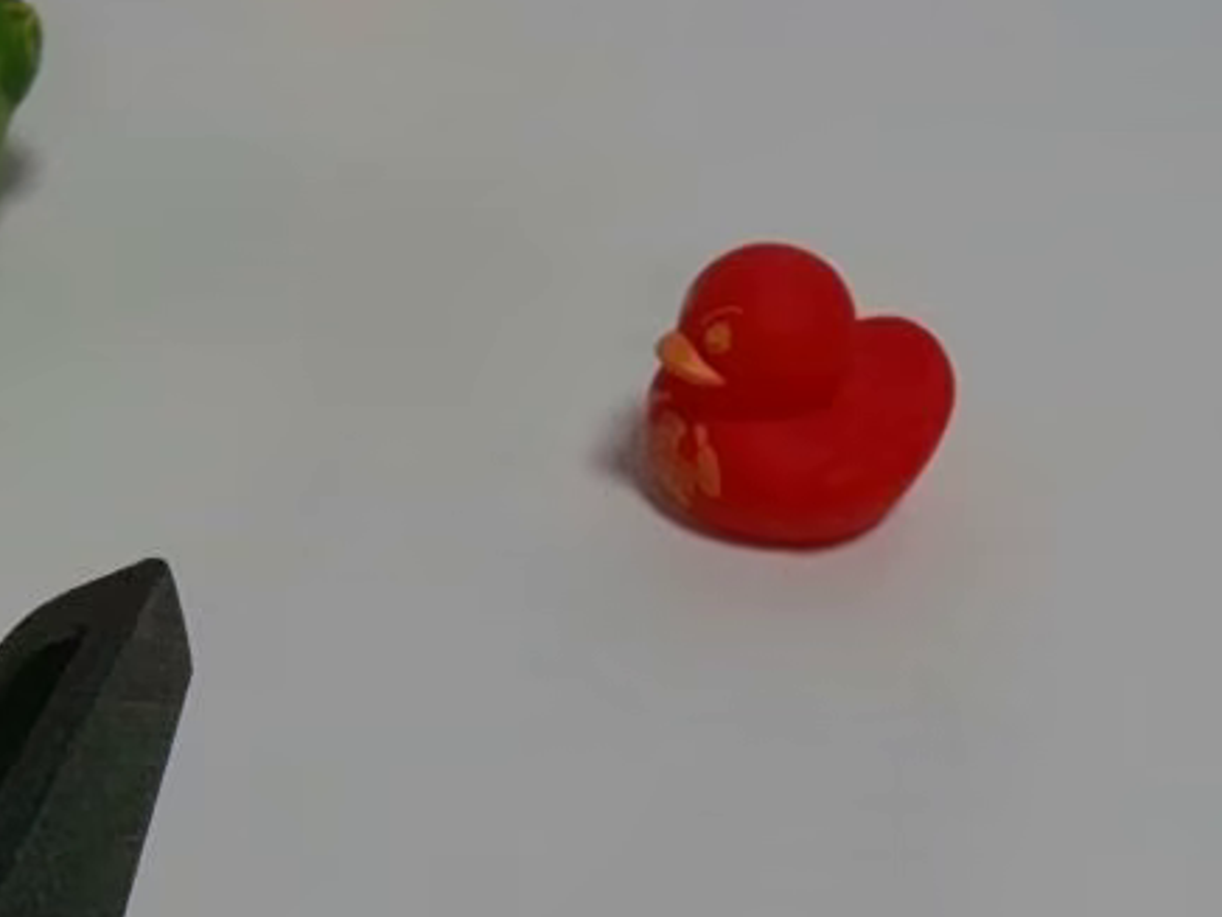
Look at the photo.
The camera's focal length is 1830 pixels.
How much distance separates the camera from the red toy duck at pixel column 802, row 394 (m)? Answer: Maybe 0.276 metres.
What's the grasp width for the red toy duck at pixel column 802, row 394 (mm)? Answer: Close to 43 millimetres.
